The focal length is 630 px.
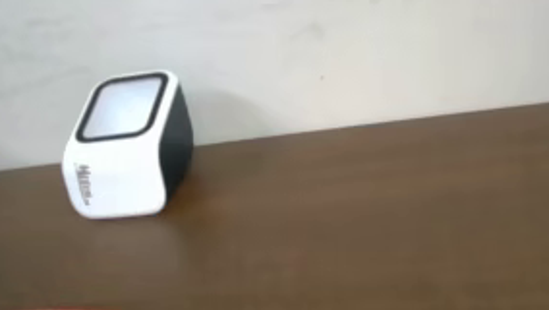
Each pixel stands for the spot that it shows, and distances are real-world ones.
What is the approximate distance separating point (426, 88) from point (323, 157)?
0.396 ft

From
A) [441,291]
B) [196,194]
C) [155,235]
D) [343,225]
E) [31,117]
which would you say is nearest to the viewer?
[441,291]

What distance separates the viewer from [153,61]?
636 mm

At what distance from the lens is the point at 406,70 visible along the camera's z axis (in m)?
0.596

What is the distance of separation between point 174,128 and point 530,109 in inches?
12.93

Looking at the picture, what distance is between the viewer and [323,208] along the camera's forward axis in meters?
0.492

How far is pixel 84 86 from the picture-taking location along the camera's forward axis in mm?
661

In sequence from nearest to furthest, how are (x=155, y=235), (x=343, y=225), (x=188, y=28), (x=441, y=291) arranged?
(x=441, y=291)
(x=343, y=225)
(x=155, y=235)
(x=188, y=28)

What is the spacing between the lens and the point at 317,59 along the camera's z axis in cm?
60.6

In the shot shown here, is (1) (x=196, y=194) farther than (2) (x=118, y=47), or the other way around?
(2) (x=118, y=47)

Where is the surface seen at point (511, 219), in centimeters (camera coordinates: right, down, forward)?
(16.4, 4.5, 42.5)

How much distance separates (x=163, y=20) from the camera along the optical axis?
617 mm

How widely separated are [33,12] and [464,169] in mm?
434

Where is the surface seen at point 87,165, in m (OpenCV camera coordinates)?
(-0.155, 0.010, 0.534)

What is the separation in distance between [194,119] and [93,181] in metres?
0.151

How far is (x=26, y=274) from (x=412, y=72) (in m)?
0.382

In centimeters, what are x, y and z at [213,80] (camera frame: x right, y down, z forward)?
(-5.9, -7.2, 63.5)

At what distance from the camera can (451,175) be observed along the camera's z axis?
49.9 centimetres

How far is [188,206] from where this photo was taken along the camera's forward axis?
21.41 inches

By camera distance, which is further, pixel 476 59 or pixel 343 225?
pixel 476 59

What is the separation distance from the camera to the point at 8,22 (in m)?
0.644

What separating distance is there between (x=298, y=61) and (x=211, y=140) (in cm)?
12.6

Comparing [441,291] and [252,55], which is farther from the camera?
[252,55]
